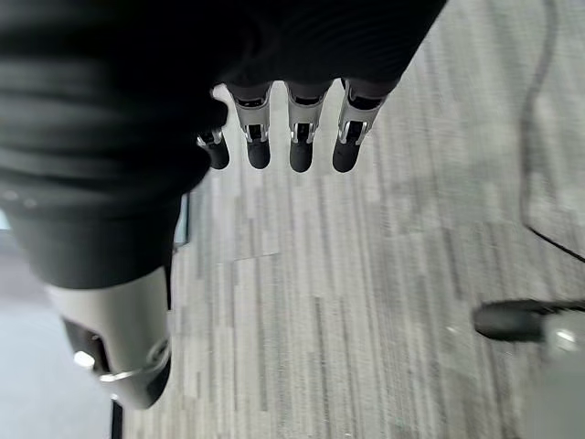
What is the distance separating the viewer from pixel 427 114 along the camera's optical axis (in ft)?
1.922

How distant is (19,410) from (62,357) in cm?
20.5

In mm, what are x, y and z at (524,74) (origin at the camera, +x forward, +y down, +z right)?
(487, -268, 419)

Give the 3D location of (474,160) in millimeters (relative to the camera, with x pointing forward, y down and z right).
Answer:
(528, -131, 359)

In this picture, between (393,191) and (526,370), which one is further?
(393,191)

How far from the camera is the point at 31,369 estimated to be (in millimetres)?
1068

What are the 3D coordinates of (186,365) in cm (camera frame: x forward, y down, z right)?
(107.0, 49.3, -34.1)

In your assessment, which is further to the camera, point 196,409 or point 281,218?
point 196,409

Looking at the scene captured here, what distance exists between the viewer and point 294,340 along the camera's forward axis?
2.485 feet

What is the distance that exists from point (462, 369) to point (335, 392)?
0.929ft

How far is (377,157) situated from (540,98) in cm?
27.8

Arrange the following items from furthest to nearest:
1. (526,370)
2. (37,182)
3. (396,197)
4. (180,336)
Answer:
(180,336), (396,197), (526,370), (37,182)

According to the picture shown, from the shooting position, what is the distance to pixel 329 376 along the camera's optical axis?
0.687m

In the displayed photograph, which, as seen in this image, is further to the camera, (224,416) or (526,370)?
(224,416)

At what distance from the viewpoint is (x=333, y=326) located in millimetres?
690

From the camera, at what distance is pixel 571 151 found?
44.3cm

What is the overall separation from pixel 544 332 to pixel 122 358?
58.8 cm

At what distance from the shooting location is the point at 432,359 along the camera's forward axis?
1.803 feet

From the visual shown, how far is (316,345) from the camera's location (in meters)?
0.716

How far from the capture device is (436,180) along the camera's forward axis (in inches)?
22.35

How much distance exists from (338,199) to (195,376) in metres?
0.806

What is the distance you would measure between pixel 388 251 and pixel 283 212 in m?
0.309

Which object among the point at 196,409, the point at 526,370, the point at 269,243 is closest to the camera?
the point at 526,370
